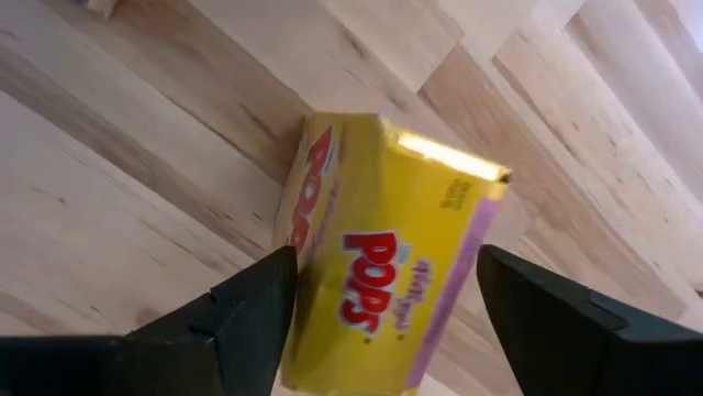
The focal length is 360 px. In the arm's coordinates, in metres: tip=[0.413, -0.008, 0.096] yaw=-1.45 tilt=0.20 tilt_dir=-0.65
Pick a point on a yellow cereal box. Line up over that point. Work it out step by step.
Yellow cereal box: at (383, 264)
Going straight down, the gripper lands at: (392, 259)
Gap right in the picture ≈ -0.008 m
Gap up in the picture ≈ 0.008 m
Picture right, in the arm's axes = (cos(yaw), sin(yaw)) = (cos(-1.45), sin(-1.45)) = (0.121, -0.993)
Picture up, in the arm's axes = (-sin(yaw), cos(yaw)) = (0.993, 0.121)
Move = gap right · picture right + gap up · picture up = -0.008 · (0.121, -0.993) + 0.008 · (0.993, 0.121) = (0.007, 0.009) m
Goal = tip + move = (0.413, -0.008) + (0.007, 0.009) = (0.420, 0.001) m
Length of the move = √(0.007² + 0.009²) = 0.011 m
Lined up before the move (within 0.02 m)? 0.011 < 0.02, so yes
